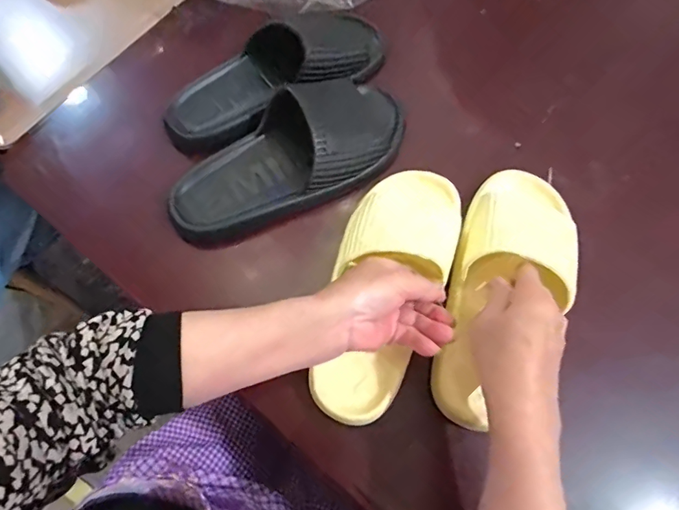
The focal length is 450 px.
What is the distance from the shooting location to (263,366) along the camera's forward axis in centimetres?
34.7

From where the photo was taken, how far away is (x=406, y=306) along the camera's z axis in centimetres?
41.4

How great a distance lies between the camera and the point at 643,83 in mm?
601

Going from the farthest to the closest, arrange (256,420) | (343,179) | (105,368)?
(256,420)
(343,179)
(105,368)

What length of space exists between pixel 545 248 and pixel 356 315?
0.653 feet

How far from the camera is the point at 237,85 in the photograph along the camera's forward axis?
51.8cm

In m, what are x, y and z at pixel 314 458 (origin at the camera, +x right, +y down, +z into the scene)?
(-0.033, 0.267, 0.569)

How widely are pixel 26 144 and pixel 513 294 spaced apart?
56.8 cm

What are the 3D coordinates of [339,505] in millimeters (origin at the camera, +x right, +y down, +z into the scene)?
(-1, 315, 545)

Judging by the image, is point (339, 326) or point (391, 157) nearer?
point (339, 326)

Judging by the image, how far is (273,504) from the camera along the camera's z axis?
51.3cm

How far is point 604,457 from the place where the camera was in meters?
0.49

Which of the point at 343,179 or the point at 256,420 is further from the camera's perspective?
the point at 256,420

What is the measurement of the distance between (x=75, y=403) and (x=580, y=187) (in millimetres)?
556

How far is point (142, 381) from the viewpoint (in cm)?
34.2

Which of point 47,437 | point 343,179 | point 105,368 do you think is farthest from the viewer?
point 343,179

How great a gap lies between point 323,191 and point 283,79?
13.0cm

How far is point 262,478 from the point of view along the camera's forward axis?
1.826 ft

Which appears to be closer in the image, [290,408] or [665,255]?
[665,255]

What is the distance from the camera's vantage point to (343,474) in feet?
1.83

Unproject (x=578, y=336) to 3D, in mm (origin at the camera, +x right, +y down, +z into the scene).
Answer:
(269, 95, 543)

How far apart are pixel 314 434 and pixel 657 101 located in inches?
22.69

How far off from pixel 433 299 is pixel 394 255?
5.2 centimetres
